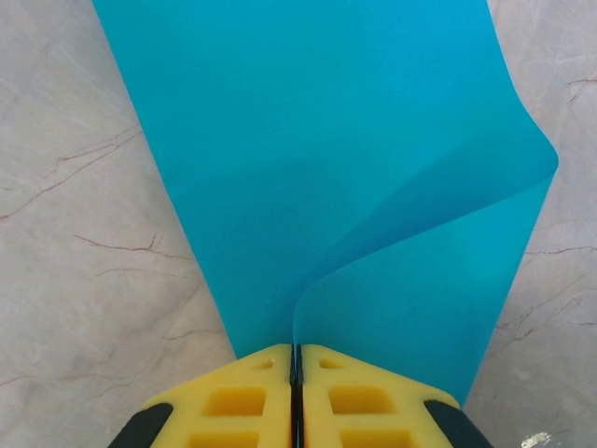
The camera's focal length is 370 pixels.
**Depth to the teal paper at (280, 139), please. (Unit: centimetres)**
Roughly 9.0cm.

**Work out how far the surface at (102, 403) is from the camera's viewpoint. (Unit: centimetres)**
Approximately 8.5cm.

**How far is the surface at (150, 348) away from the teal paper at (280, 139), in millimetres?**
Straight line: 59mm.

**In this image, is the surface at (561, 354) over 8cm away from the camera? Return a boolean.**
True

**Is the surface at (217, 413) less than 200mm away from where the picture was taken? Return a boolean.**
True

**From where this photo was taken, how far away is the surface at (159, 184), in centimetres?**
About 8.5cm from the camera.

